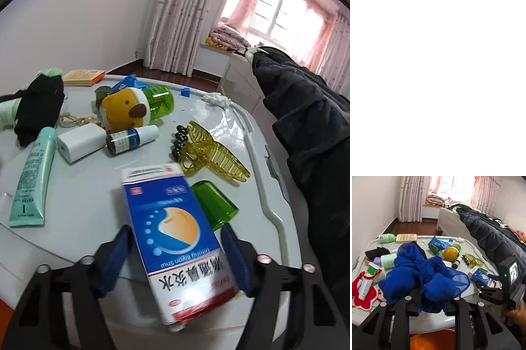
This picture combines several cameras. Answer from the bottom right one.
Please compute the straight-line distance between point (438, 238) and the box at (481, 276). 32.5 cm
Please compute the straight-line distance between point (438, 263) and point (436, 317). 15.0 cm
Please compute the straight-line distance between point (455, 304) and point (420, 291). 4.2 cm
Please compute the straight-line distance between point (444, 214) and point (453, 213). 29.8 cm
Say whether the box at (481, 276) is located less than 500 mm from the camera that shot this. yes
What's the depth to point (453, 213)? 86.8 cm
